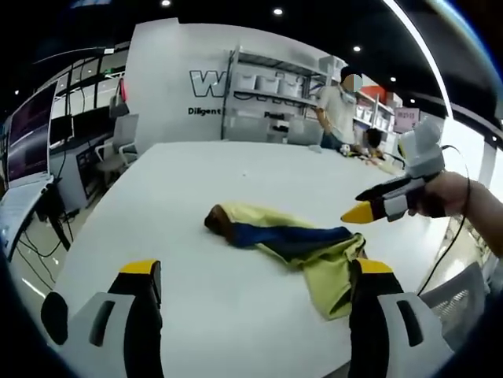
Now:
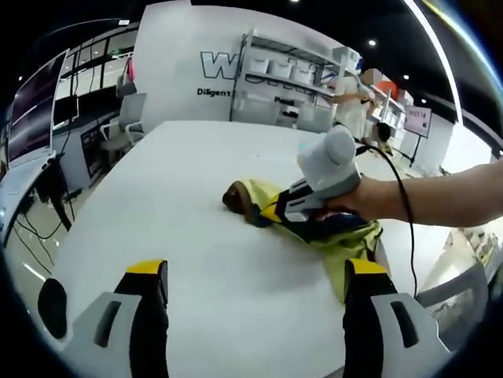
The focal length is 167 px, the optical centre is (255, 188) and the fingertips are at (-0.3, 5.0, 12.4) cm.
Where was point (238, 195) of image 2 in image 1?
[219, 218]
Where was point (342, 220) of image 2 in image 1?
[322, 236]
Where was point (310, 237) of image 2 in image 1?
[289, 255]
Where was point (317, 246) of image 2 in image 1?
[298, 263]
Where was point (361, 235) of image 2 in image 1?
[341, 249]
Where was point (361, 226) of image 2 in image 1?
[342, 239]
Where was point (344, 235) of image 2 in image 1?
[324, 249]
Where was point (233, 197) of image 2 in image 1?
[215, 219]
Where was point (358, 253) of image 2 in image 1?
[339, 266]
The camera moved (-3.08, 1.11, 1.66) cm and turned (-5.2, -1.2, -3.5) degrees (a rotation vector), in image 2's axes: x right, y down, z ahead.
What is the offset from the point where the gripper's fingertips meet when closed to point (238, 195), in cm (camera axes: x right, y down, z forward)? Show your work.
Same point in image 1: (219, 218)
Lens distortion: small
With the camera's turn undone = (219, 218) rotated by (5.2, 1.2, 3.5) degrees = (222, 200)
Parallax in x = 222 − 238 = -16 px
Pixels from centre = 222 − 255 = -33 px
Depth = (focal length × move right − pixels from centre × move ahead) ÷ parallax = (167 × (-3.08) − (-33) × 1.66) ÷ (-16) = (-514.36 − (-54.78)) ÷ (-16) = -459.58 ÷ (-16) = 28.7 cm
Right of the camera = (x − centre x) × depth ÷ focal length = (238 − 255) × 28.7 ÷ 167 = -2.9 cm
Down from the camera = (y − centre y) × depth ÷ focal length = (195 − 188) × 28.7 ÷ 167 = 1.2 cm
From the fingertips = (right, down, depth) − fingertips = (-2.9, 1.2, 28.7) − (-0.3, 5.0, 12.4) = (-2.6, -3.8, 16.3) cm
Between the fingers? no
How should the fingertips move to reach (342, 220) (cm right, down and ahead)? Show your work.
Same point in image 1: (322, 236)
Lens distortion: too large to triangulate
Depth by eye ≈ 25.3 cm
Right of the camera ≈ 14.7 cm
Down from the camera ≈ 5.4 cm
From the fingertips = (right, down, depth) − fingertips = (14.7, 5.4, 25.3) − (-0.3, 5.0, 12.4) = (15.0, 0.4, 12.9) cm
Between the fingers? no
